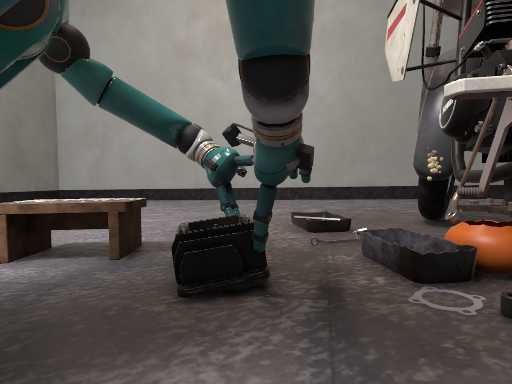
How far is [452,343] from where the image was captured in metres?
0.317

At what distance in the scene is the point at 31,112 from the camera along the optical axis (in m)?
2.768

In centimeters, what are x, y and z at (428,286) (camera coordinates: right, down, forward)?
(25.1, 13.7, 48.2)

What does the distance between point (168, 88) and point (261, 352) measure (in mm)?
2803

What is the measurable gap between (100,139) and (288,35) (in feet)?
10.028

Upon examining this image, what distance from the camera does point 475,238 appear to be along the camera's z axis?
0.526 meters

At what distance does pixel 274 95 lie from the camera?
1.082 ft

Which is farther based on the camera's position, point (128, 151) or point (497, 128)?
point (128, 151)

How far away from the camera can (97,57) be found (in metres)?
2.926

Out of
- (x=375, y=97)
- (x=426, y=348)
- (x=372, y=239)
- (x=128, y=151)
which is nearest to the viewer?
(x=426, y=348)

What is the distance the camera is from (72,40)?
1.966ft

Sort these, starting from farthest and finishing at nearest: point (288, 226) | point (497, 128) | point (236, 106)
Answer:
point (236, 106)
point (288, 226)
point (497, 128)

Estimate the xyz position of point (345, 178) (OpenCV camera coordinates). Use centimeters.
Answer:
(68.9, -10.4, 255.1)

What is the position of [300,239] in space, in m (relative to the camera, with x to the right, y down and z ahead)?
(0.119, 0.127, 0.883)

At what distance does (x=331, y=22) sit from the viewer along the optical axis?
2528mm

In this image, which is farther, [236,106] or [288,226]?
[236,106]

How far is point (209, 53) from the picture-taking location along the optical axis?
8.940 feet

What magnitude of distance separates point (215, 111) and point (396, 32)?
188.1 centimetres

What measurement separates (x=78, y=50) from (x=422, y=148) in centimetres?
88.6

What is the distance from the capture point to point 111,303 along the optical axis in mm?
437

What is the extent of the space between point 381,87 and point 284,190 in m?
1.060

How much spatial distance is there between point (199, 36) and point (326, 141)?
53.56 inches

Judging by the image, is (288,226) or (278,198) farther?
(278,198)
